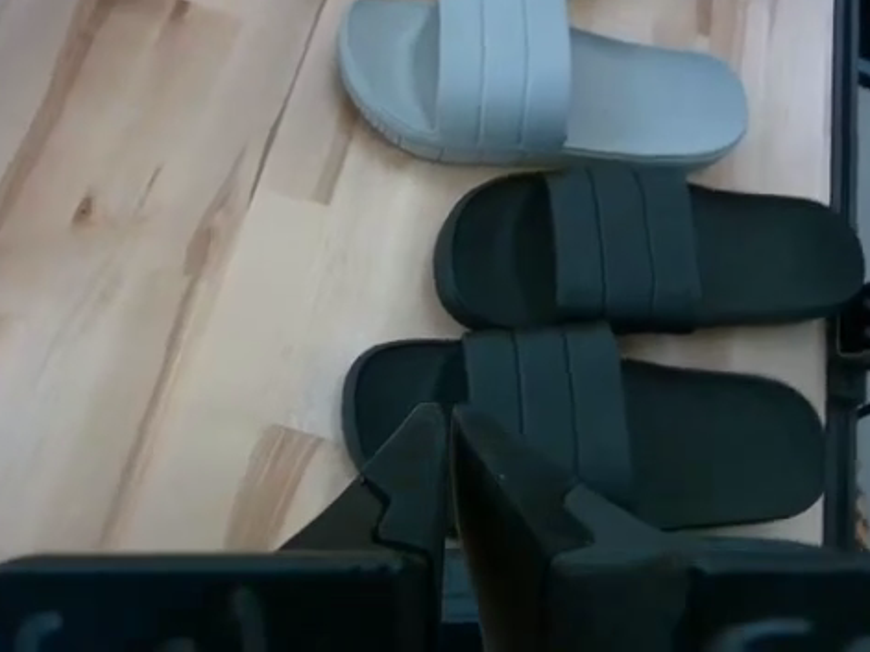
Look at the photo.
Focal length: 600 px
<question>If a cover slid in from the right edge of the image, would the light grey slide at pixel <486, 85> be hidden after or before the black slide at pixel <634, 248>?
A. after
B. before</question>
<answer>A</answer>
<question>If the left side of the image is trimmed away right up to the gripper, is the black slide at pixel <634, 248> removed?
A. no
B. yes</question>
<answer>A</answer>
